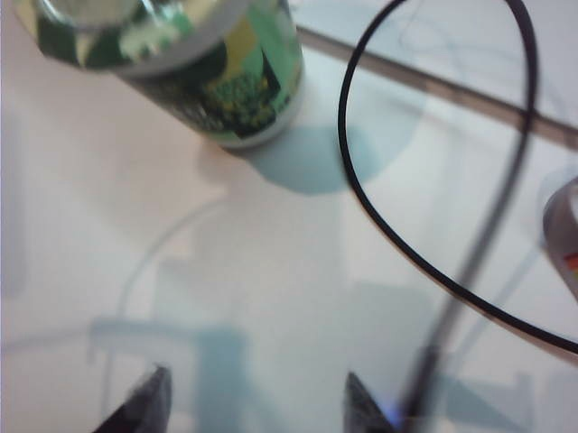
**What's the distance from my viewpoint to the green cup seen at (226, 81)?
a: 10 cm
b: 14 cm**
b

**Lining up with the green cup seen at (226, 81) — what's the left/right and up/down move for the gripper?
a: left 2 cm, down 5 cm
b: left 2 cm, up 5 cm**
b

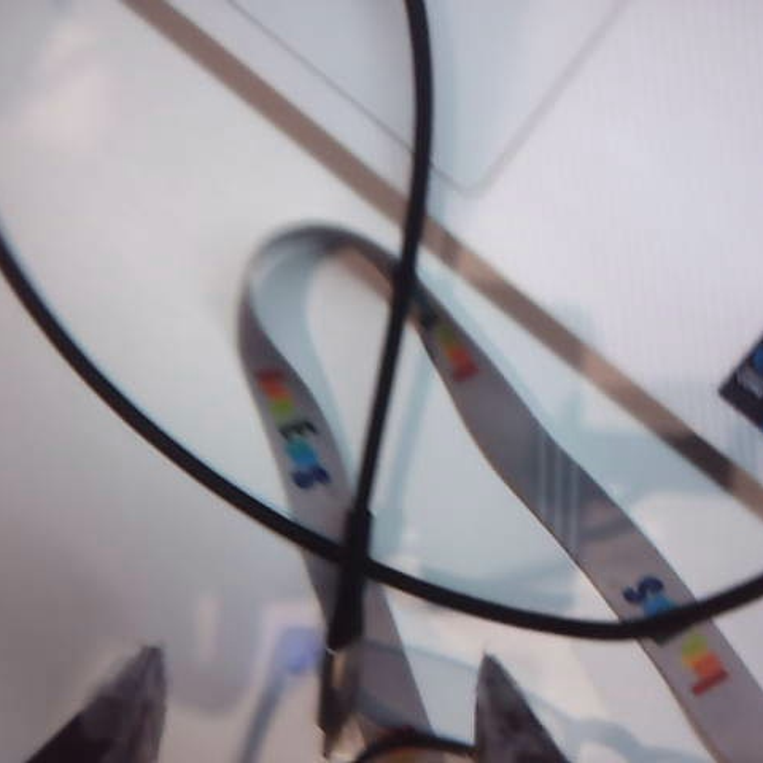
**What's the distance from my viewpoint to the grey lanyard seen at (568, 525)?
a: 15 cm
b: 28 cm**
a

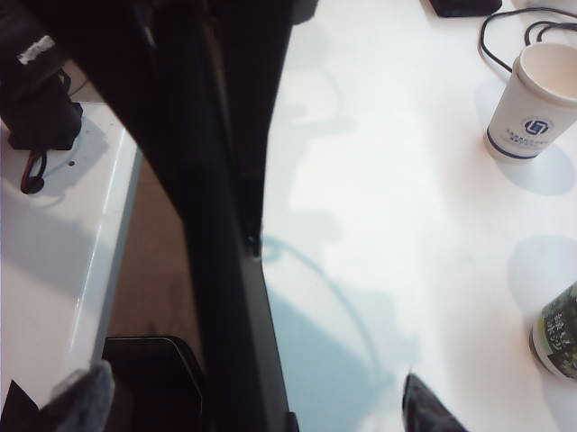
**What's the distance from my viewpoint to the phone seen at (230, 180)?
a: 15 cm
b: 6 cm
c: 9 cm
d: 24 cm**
c

